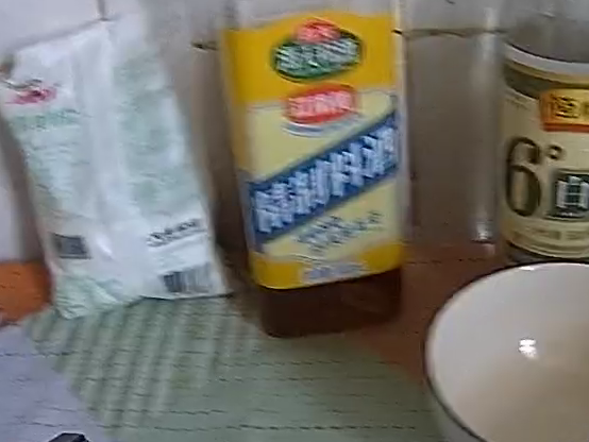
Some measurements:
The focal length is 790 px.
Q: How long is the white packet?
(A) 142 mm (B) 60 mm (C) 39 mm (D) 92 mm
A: A
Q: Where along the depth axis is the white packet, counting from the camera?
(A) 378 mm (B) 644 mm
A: A
